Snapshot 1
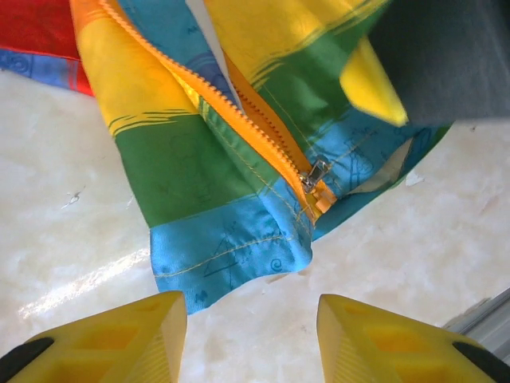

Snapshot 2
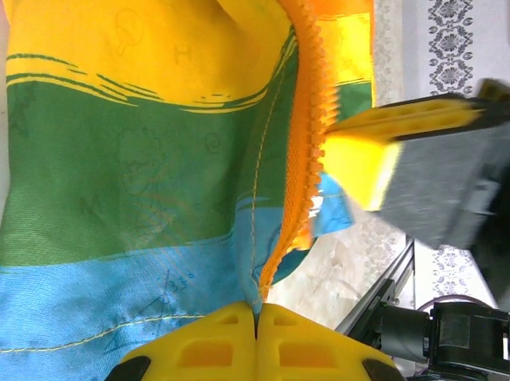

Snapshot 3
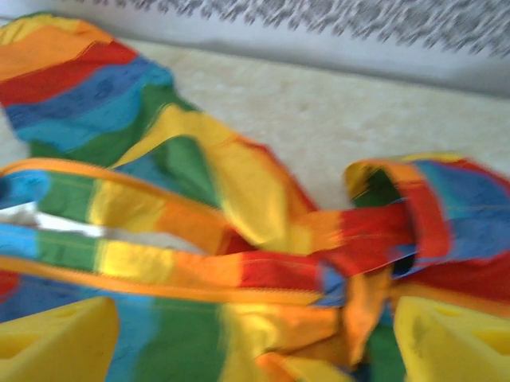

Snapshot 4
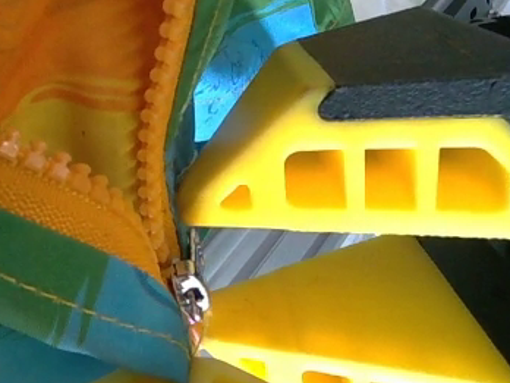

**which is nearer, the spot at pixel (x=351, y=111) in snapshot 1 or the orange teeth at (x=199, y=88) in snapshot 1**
In the comparison between the spot at pixel (x=351, y=111) in snapshot 1 and the orange teeth at (x=199, y=88) in snapshot 1, the closer to the camera is the orange teeth at (x=199, y=88) in snapshot 1.

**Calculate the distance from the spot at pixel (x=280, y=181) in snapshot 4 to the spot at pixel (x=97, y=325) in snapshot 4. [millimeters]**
The 3D distance between the spot at pixel (x=280, y=181) in snapshot 4 and the spot at pixel (x=97, y=325) in snapshot 4 comes to 38 mm.

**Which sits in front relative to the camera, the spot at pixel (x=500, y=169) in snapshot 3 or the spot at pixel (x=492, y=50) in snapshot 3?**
In the depth comparison of the spot at pixel (x=500, y=169) in snapshot 3 and the spot at pixel (x=492, y=50) in snapshot 3, the closer one is the spot at pixel (x=500, y=169) in snapshot 3.

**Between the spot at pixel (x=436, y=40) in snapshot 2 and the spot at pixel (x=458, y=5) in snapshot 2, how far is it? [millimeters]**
Between the spot at pixel (x=458, y=5) in snapshot 2 and the spot at pixel (x=436, y=40) in snapshot 2, the distance is 64 mm.

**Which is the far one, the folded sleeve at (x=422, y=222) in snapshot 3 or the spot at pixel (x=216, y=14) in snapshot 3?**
Measured from the camera, the farther of the folded sleeve at (x=422, y=222) in snapshot 3 and the spot at pixel (x=216, y=14) in snapshot 3 is the spot at pixel (x=216, y=14) in snapshot 3.

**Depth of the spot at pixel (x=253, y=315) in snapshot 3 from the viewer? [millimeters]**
The spot at pixel (x=253, y=315) in snapshot 3 is at a depth of 207 mm.

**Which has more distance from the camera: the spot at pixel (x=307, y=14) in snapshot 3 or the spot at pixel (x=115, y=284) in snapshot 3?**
For the spot at pixel (x=115, y=284) in snapshot 3 versus the spot at pixel (x=307, y=14) in snapshot 3, the deeper object is the spot at pixel (x=307, y=14) in snapshot 3.

